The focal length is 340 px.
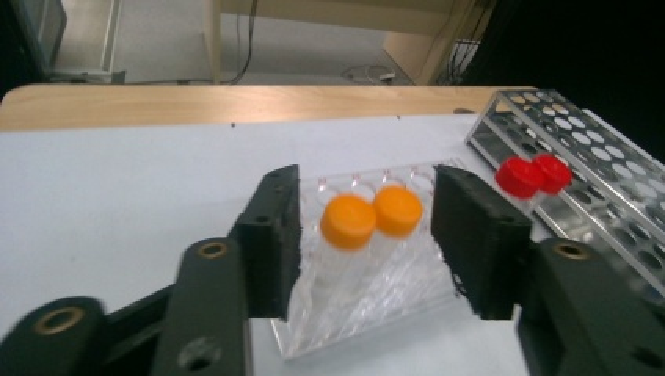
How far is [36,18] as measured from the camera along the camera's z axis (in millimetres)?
1169

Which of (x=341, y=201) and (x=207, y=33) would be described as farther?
(x=207, y=33)

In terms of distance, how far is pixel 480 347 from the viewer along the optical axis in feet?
0.778

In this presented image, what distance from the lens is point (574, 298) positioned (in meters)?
0.056

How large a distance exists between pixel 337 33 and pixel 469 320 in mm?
2425

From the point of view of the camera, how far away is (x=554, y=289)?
0.198 ft

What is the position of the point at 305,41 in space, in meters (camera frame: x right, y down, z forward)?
(-0.173, -0.935, 2.163)

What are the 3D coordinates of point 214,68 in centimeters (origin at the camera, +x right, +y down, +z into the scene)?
(-53.3, -54.2, 152.9)

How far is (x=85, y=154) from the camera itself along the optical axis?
0.889 feet

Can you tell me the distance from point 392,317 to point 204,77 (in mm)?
1647

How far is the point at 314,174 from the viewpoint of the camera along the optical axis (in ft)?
1.042

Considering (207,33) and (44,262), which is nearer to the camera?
(44,262)

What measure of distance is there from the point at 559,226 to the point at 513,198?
0.204 m

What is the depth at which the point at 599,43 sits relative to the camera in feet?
3.514

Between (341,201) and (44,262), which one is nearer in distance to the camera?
(341,201)

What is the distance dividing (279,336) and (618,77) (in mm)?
1289

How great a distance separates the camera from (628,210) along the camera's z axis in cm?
27.1

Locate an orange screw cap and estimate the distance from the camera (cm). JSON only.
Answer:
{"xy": [348, 221], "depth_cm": 13.0}
